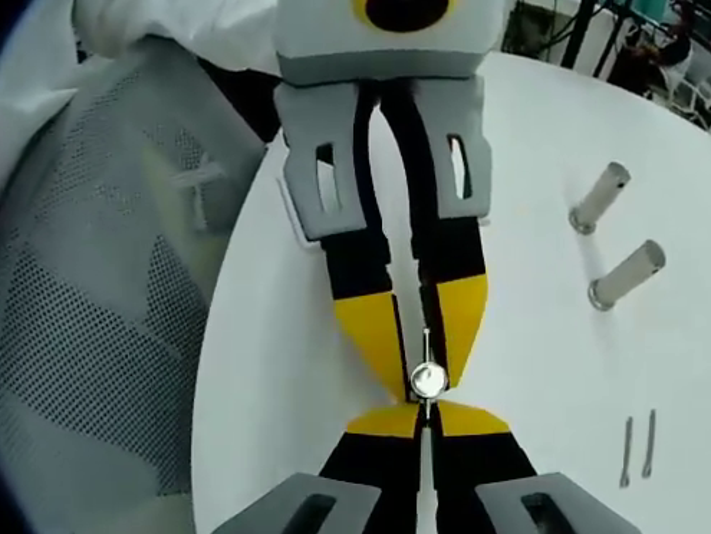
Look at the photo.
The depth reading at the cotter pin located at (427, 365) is 10.7 centimetres.
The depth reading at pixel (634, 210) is 19.6 centimetres.
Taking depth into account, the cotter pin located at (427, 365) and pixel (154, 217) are 22.8 centimetres apart.
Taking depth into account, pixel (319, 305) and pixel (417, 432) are 11.9 centimetres apart.
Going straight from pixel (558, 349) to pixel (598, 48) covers 201.4 centimetres.
